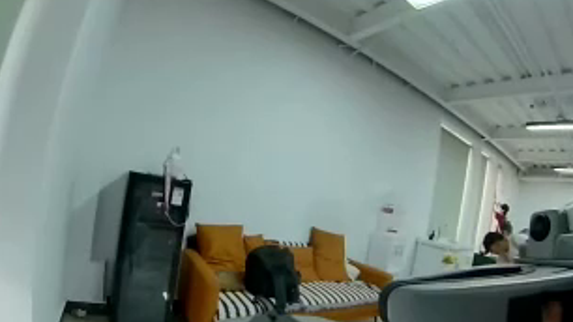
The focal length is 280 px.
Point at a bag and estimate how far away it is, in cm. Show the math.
Location: (268, 274)
Endpoints: (244, 276), (296, 276)
Size in pixels = 296 - 244 = 52 px
Physical size ≈ 33.3 cm
Distance = focal length × physical size / size in pixels = 280 × 33.3 / 52 = 179.3 cm
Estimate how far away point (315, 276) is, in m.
2.25
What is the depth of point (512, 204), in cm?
427.8
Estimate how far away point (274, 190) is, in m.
2.31
